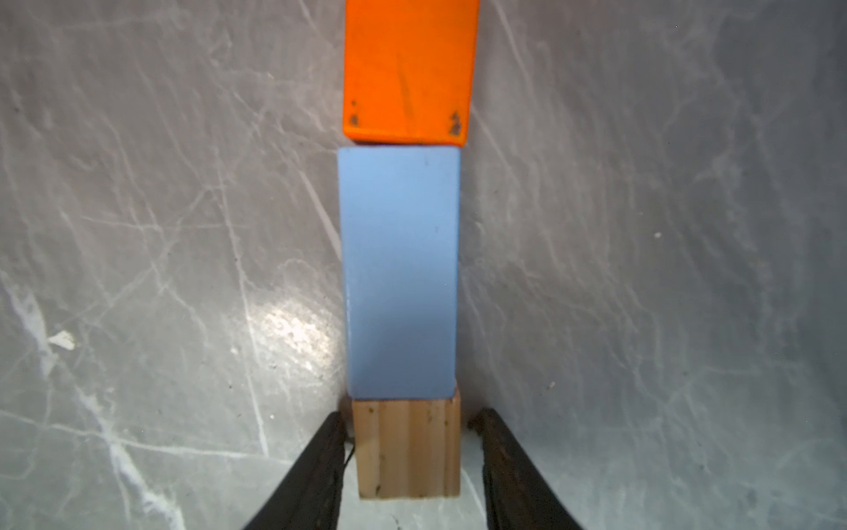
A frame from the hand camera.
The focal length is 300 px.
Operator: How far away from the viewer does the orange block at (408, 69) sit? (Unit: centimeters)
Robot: 6.6
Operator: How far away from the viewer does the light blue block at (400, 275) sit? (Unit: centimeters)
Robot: 7.3
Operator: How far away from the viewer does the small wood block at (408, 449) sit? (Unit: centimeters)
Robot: 8.2
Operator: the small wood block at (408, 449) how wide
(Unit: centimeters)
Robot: 2.9
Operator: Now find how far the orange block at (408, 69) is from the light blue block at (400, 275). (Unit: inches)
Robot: 1.7
